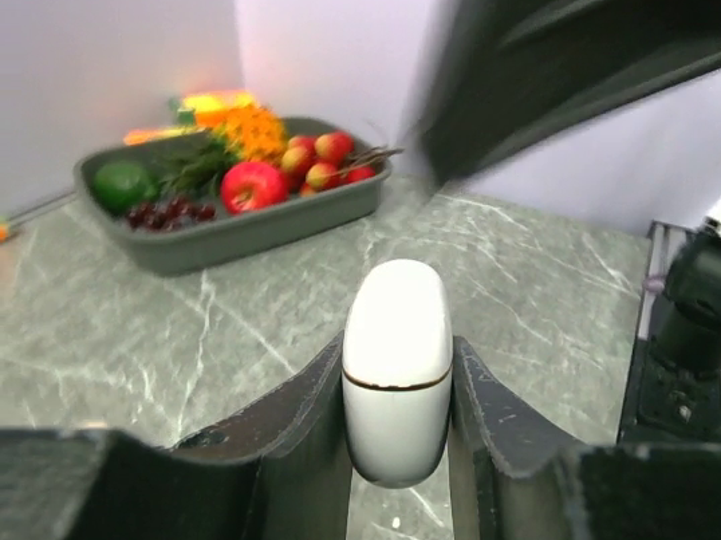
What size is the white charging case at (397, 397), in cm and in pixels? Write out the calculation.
Physical size ≈ 4.9 cm
Edge pixels: (397, 260), (397, 487)
Size in the image = 487 - 260 = 227 px
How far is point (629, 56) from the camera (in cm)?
12.2
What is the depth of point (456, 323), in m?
0.54
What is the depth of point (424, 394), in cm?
10.0
